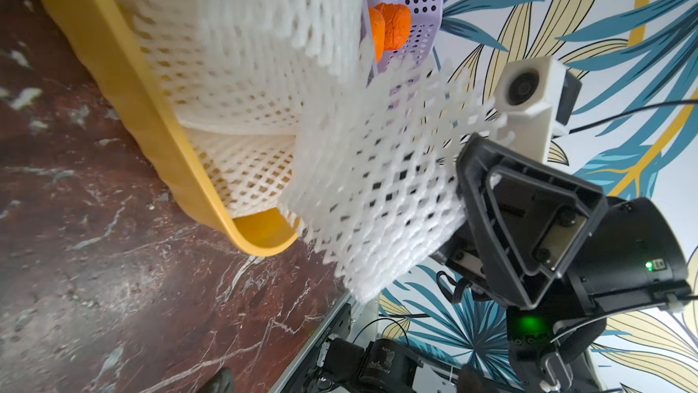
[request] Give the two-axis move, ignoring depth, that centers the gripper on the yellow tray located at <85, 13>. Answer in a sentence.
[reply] To face the yellow tray head-on, the hand should translate 3.6 in left and 4.3 in up.
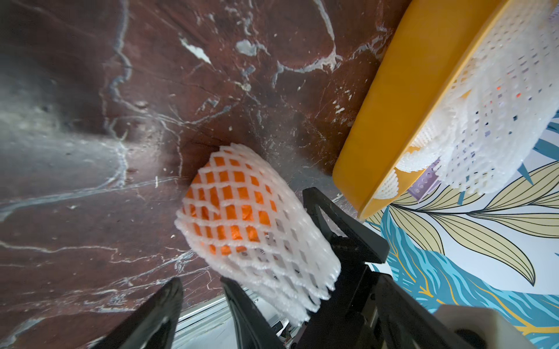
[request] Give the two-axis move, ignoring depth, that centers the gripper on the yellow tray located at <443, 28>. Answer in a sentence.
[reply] To face the yellow tray head-on, the hand should translate 4.6 in right and 4.4 in up.
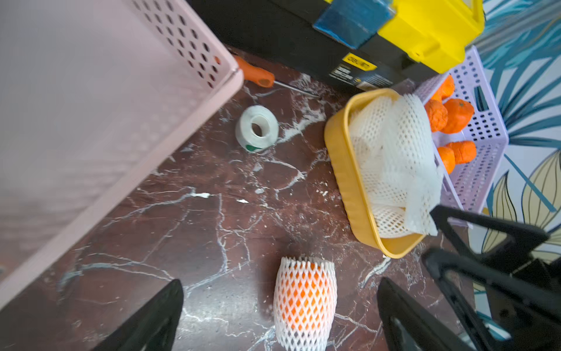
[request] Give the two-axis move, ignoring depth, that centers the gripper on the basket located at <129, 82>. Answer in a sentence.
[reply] To face the basket located at <129, 82> head-on, the hand should translate 6.7 in left and 3.0 in up.
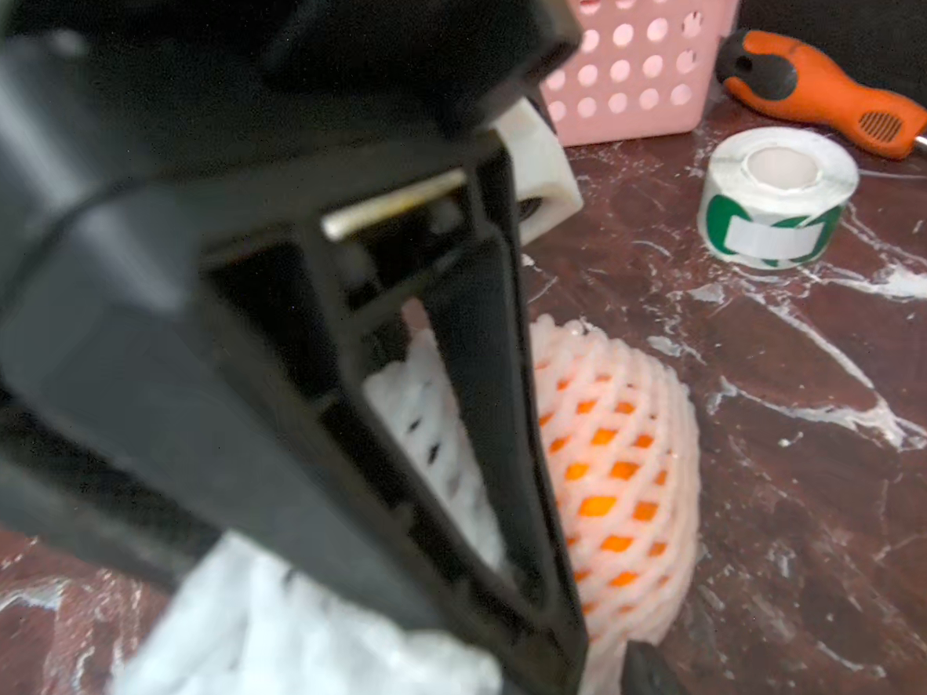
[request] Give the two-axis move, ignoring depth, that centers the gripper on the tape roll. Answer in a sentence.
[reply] To face the tape roll head-on, the hand should translate 4.6 in right and 2.2 in up.
